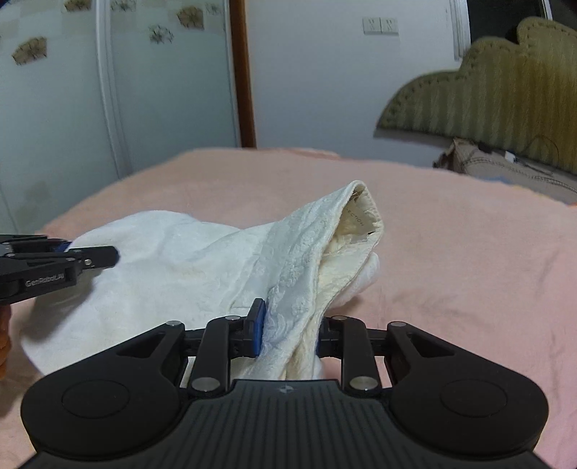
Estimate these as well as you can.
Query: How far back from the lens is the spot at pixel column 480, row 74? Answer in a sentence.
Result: The depth is 78.2cm.
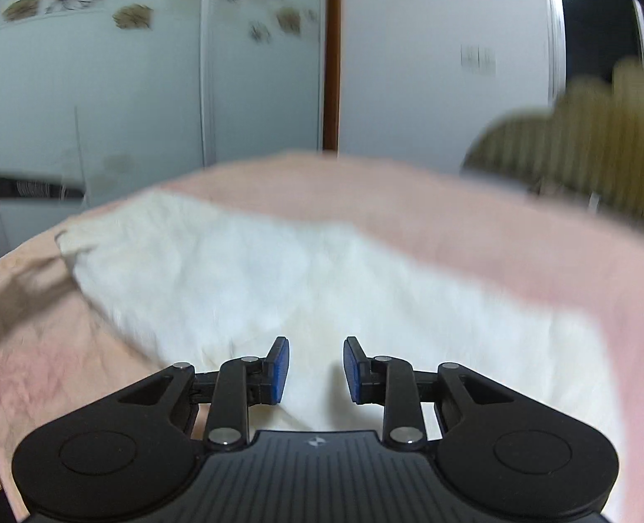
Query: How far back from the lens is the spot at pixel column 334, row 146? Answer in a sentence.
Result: The depth is 168.4cm.
